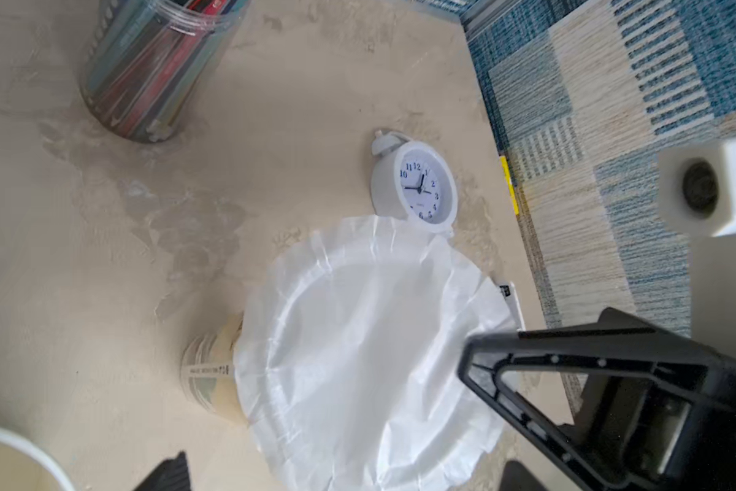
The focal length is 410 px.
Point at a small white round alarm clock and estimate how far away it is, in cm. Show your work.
Location: (419, 186)
Edge pixels: (371, 168), (457, 195)
Size in pixels = √((457 − 371)² + (195 − 168)²) = 90 px
Physical size ≈ 11.3 cm
Depth = focal length × physical size / size in pixels = 410 × 11.3 / 90 = 51.5 cm
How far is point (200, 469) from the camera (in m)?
0.31
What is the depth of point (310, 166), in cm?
43.5
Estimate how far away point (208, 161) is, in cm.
37.0
